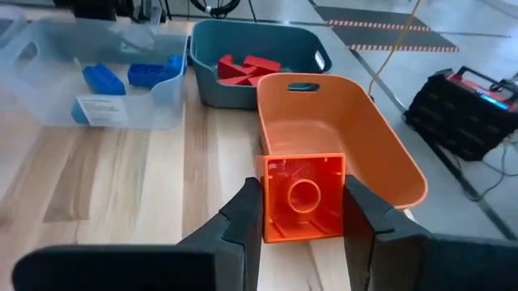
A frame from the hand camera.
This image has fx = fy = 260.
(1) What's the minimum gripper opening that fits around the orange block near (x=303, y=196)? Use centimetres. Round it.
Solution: 3 centimetres.
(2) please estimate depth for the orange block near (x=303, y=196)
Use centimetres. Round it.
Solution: 10 centimetres.
